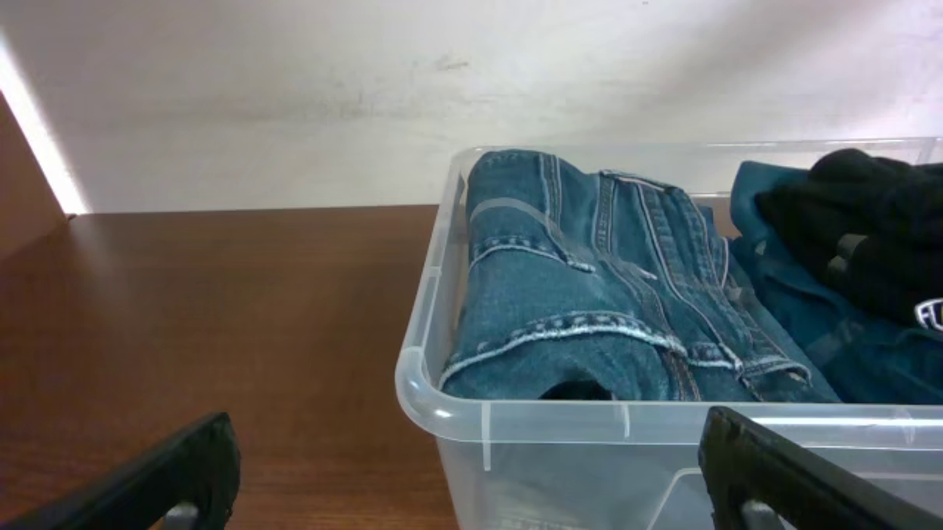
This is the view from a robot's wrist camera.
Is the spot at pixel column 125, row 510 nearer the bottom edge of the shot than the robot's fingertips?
Yes.

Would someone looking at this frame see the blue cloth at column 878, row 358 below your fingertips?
No.

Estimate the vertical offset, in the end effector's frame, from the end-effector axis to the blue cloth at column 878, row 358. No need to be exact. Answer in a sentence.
The up/down offset of the blue cloth at column 878, row 358 from the tool axis, in gripper coordinates, is 0.08 metres down.

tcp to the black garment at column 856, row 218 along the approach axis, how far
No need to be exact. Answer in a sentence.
Counting only the direction the gripper points, the black garment at column 856, row 218 is ahead of the jaw tips by 0.21 metres.

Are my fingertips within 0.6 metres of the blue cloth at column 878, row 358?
yes

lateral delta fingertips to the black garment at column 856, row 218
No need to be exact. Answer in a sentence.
The lateral offset of the black garment at column 856, row 218 from the gripper fingertips is 0.24 metres right.

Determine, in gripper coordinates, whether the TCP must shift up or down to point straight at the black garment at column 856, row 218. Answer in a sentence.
To aim directly at the black garment at column 856, row 218, the end effector must shift, in its own frame, down.

